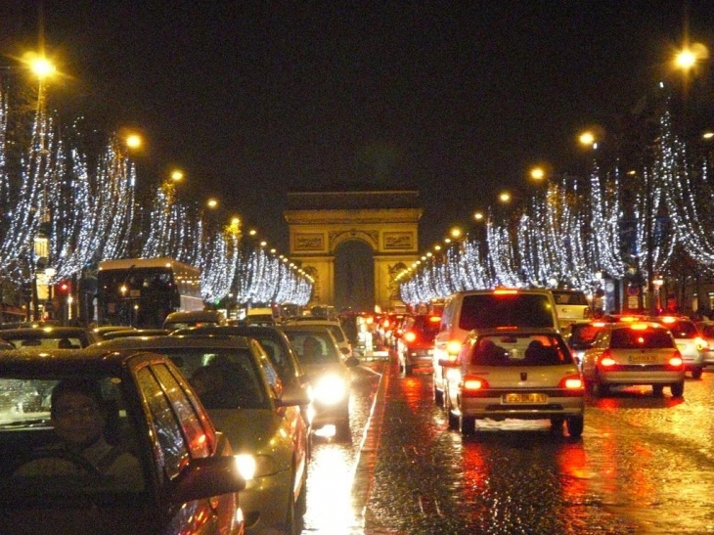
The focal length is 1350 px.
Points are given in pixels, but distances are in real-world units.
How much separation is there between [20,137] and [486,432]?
19.5 m

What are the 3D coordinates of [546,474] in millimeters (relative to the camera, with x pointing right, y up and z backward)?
(1891, -2072, -13477)

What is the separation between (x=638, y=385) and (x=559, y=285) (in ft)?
138

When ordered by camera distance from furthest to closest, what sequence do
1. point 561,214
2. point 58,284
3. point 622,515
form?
point 561,214
point 58,284
point 622,515

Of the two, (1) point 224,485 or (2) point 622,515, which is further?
(2) point 622,515

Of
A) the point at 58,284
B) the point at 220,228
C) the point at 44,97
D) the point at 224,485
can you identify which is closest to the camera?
the point at 224,485

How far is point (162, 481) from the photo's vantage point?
4.94m

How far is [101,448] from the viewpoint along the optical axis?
549cm

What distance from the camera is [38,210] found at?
3725cm

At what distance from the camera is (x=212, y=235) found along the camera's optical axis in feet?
251

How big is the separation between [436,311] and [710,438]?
28.5 meters

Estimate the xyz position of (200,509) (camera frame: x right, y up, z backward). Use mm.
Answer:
(-610, -944, -5270)

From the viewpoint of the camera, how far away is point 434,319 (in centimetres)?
3712

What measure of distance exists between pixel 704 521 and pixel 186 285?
35.9 metres

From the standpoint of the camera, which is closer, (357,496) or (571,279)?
(357,496)

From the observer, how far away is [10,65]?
35.5m

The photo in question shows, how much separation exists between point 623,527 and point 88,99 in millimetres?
33308

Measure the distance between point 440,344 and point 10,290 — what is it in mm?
32253

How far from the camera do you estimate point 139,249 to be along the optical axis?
5400 centimetres

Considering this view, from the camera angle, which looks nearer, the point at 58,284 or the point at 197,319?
the point at 197,319

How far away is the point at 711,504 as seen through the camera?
1131 centimetres

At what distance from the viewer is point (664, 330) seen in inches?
1017

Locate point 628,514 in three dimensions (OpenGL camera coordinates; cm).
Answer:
(217, -198, -1080)
